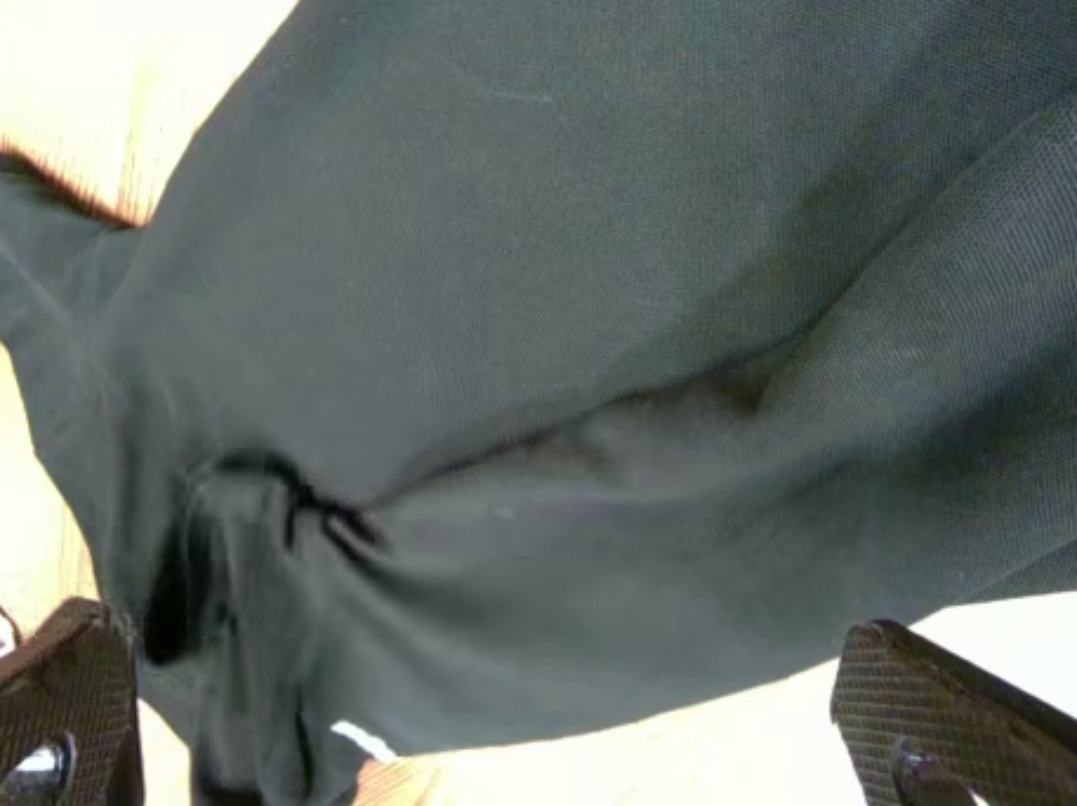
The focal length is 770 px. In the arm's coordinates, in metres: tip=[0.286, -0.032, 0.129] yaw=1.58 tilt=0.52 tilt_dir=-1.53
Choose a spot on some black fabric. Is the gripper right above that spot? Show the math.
Black fabric: at (653, 324)
Going straight down, the gripper lands at: (745, 317)
Gap right in the image ≈ -0.025 m
Gap up in the image ≈ -0.007 m
Image right, in the arm's axes = (cos(yaw), sin(yaw)) = (cos(1.58), sin(1.58)) = (-0.009, 1.000)
Image up, in the arm's axes = (-sin(yaw), cos(yaw)) = (-1.000, -0.009)
Move = gap right · image right + gap up · image up = -0.025 · (-0.009, 1.000) + (-0.007) · (-1.000, -0.009) = (0.007, -0.025) m
Target = tip + move = (0.286, -0.032) + (0.007, -0.025) = (0.293, -0.057) m
Distance to move = √(0.007² + (-0.025)²) = 0.026 m
Lined up (within 0.02 m)? 0.026 ≥ 0.02, so no
